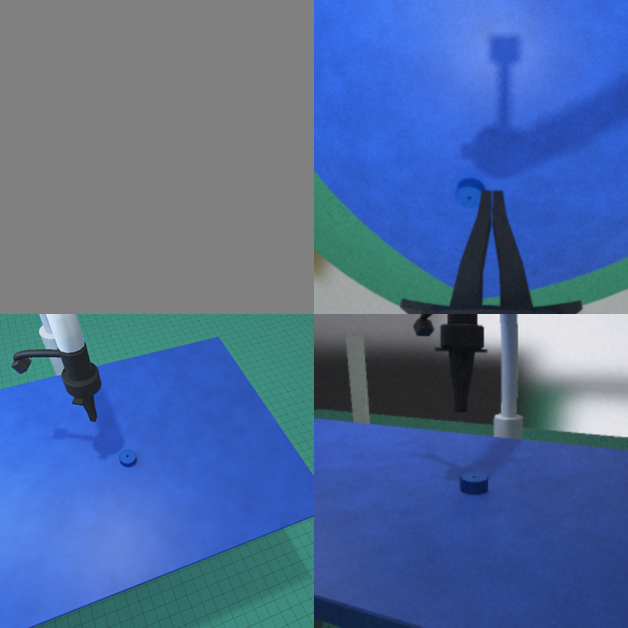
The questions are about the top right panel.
<question>Along the gripper's pointing direction, would the gear seen at (469, 192) lie beyond a 20 cm advance?
a: Yes
b: No</question>
<answer>b</answer>
<question>Is the gear seen at (469, 192) sitting left or right of the fingertips?
a: right
b: left</question>
<answer>b</answer>
